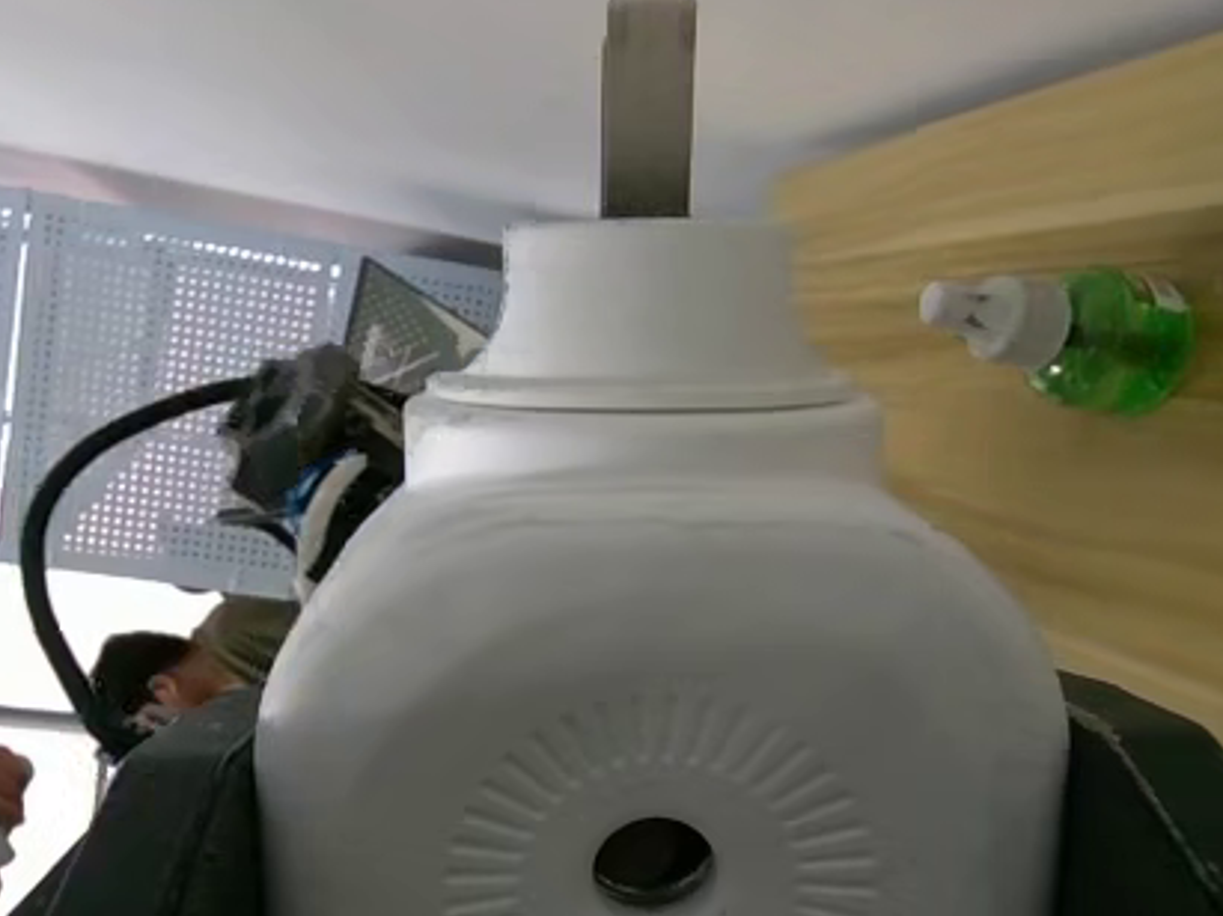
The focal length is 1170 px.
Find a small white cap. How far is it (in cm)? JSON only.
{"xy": [1016, 316], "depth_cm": 35.3}
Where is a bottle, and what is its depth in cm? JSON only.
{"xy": [1102, 337], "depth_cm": 35.4}
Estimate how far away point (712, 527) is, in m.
0.074
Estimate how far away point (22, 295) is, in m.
1.299
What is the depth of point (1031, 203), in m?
0.454
